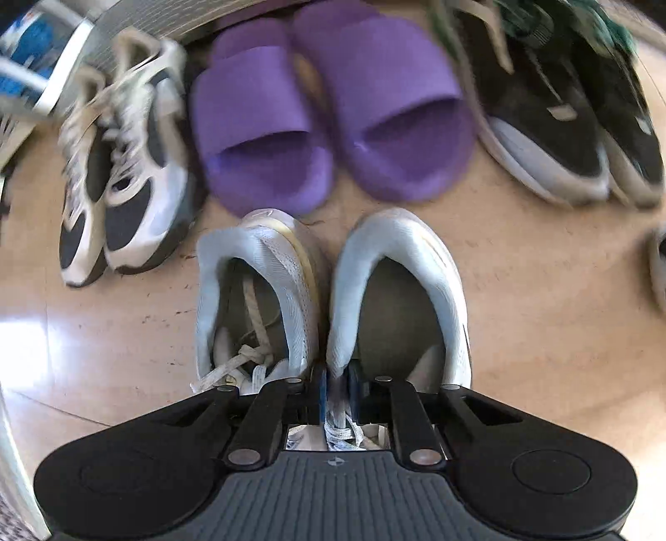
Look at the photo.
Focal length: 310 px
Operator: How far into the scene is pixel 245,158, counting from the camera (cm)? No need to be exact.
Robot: 20 centimeters
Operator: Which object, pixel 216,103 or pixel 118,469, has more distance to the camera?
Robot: pixel 216,103
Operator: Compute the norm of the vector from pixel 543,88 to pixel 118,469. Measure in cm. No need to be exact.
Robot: 28 centimeters
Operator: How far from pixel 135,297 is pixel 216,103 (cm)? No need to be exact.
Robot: 19 centimeters
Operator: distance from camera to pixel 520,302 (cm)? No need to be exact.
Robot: 20 centimeters
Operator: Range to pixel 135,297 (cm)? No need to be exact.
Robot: 25 centimeters
